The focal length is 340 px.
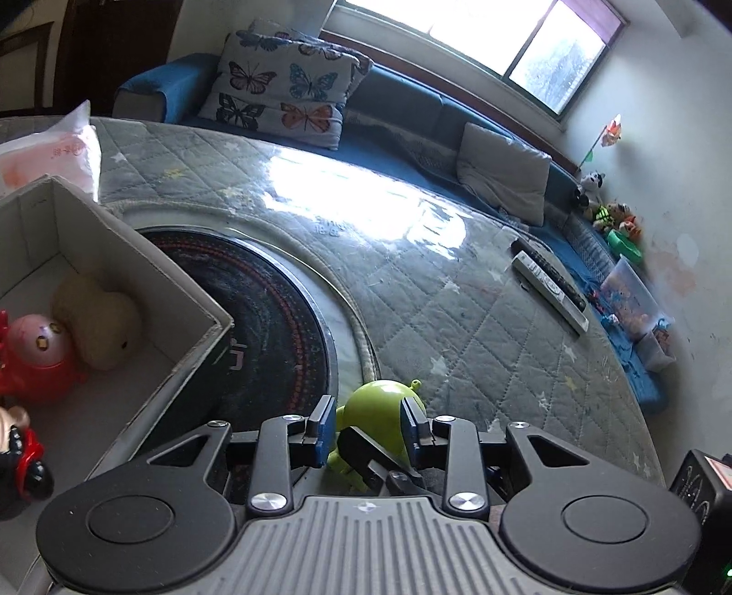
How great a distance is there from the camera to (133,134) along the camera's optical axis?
30.6 cm

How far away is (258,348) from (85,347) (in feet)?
0.37

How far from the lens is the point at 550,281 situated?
462mm

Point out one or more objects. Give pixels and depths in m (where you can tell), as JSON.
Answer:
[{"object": "table", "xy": [412, 284], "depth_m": 0.327}, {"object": "white cardboard box", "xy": [137, 275], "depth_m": 0.139}, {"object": "butterfly cushion", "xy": [284, 87], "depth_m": 1.117}, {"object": "white plastic bag", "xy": [55, 151]}, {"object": "beige plush", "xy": [99, 327], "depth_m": 0.131}]

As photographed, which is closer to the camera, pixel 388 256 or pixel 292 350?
pixel 292 350

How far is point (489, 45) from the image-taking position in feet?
5.95

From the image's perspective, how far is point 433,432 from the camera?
0.327 feet

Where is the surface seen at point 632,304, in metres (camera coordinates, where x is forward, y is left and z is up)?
(1.348, -1.349, 0.072)

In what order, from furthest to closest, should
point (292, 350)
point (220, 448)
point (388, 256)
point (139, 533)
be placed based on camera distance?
point (388, 256) → point (292, 350) → point (220, 448) → point (139, 533)

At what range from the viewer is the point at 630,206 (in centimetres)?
161.5

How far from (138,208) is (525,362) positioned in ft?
1.34

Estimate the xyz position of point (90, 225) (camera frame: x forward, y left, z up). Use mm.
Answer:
(135, 154, 52)

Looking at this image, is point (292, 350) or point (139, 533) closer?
point (139, 533)

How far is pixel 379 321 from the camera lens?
0.904ft

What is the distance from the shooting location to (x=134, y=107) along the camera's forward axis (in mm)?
713

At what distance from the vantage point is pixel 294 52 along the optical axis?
1054 millimetres

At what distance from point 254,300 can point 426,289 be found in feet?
0.56

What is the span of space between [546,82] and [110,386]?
3.15m
